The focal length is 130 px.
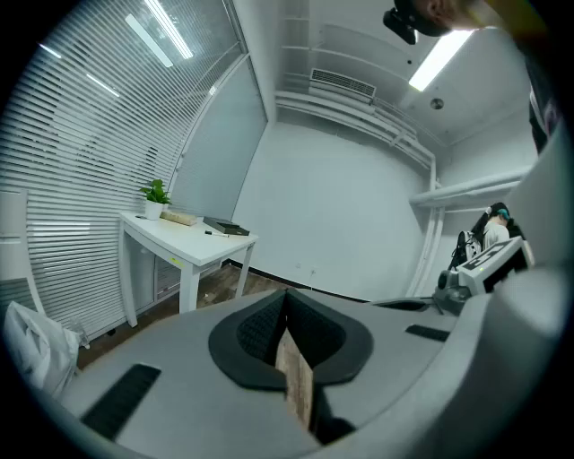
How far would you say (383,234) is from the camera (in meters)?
1.977

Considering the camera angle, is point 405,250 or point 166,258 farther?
point 405,250

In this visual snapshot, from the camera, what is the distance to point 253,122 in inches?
56.85

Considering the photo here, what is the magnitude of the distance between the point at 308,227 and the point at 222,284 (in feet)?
4.592

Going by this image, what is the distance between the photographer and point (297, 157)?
197.5 centimetres

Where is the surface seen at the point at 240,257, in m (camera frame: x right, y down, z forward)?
(-0.709, 0.491, 2.037)

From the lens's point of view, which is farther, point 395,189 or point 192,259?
point 395,189

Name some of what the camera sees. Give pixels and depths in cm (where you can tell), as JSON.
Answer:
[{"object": "desk", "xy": [185, 242], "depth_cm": 45.6}, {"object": "box", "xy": [224, 226]}]

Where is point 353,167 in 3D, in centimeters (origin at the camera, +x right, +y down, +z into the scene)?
(111.7, -98.0, 198.0)

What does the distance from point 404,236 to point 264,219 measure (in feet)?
8.098

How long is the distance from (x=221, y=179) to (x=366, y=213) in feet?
6.907

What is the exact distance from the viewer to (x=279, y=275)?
199.1cm

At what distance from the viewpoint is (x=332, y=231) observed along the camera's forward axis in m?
1.980

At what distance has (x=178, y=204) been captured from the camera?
864 millimetres

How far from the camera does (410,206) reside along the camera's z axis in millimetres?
1982

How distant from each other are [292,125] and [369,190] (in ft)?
5.514

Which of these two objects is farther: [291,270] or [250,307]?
[291,270]

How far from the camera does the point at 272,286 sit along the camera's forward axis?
6.064ft
